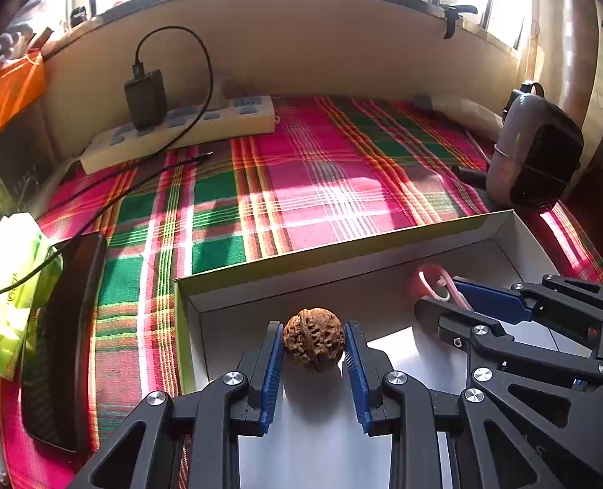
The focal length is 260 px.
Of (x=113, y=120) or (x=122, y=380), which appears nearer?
(x=122, y=380)

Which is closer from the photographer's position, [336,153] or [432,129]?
[336,153]

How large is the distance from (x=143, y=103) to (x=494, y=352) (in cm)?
36.0

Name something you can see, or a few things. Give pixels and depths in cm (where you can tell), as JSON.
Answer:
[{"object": "pink clip", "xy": [433, 282], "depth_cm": 13.4}, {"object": "green packet", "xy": [8, 297]}, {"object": "white power strip", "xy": [180, 129], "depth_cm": 24.6}, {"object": "dark phone", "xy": [62, 339]}, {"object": "brown wrinkled walnut", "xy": [314, 338], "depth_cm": 10.4}, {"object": "shallow white box", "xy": [347, 247], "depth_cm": 12.9}]

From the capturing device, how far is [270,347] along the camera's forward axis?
0.09 metres

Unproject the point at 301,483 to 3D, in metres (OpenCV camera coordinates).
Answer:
(-0.002, 0.108, 0.079)

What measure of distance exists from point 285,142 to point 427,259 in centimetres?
18.7

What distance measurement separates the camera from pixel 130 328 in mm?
125

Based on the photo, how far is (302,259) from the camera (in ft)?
0.41

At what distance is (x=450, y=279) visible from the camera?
132 mm

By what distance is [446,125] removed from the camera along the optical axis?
0.35 meters

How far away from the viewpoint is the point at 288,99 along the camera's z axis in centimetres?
35.6

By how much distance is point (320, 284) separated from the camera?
5.79 inches

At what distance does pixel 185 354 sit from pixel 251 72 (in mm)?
387

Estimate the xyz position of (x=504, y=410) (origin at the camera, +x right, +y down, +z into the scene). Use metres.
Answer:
(0.061, 0.049, 0.047)

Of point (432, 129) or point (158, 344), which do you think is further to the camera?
point (432, 129)

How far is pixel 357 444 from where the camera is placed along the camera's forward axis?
9.2 cm
